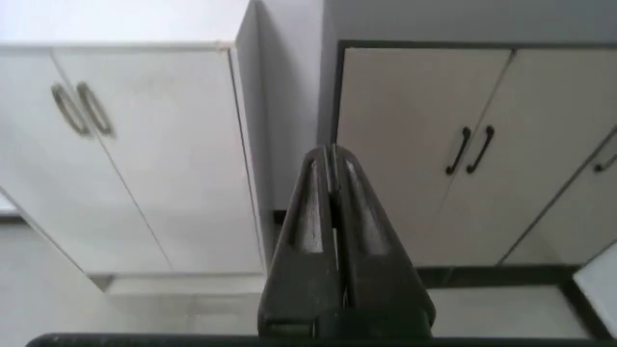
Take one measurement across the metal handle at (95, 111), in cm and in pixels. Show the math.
Physical span ≈ 11.7 cm
Endpoints: (78, 83), (109, 134)
Apparent span = sqrt((109 - 78)^2 + (134 - 83)^2) = 60 px
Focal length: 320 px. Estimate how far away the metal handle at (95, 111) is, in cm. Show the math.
Distance = focal length * physical span / apparent span = 320 * 11.7 / 60 = 62.4 cm
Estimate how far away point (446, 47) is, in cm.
56.2
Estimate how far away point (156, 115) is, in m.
0.63
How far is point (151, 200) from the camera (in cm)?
82.8
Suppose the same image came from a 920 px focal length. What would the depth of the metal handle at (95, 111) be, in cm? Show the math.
Distance = focal length * physical span / apparent span = 920 * 11.7 / 60 = 179.4 cm
